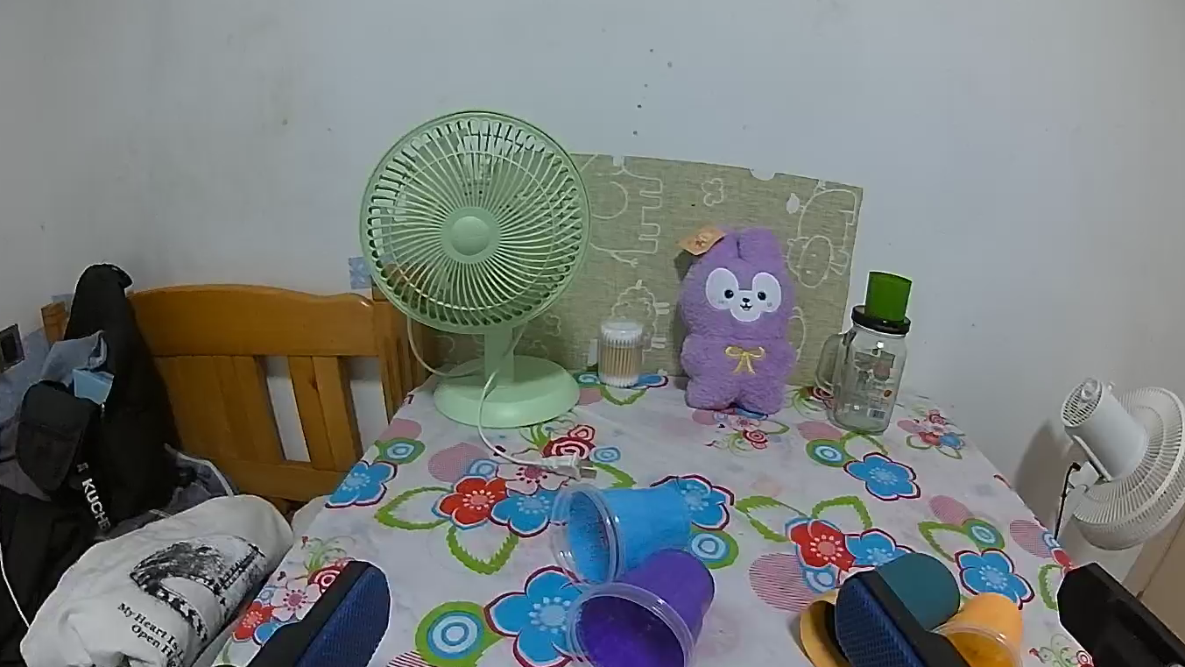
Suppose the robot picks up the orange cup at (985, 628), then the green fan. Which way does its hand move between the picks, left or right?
left
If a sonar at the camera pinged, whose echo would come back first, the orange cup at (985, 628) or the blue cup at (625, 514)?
the orange cup
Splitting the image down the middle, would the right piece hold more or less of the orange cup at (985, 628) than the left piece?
more
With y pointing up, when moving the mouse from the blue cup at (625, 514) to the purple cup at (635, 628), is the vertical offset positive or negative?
negative
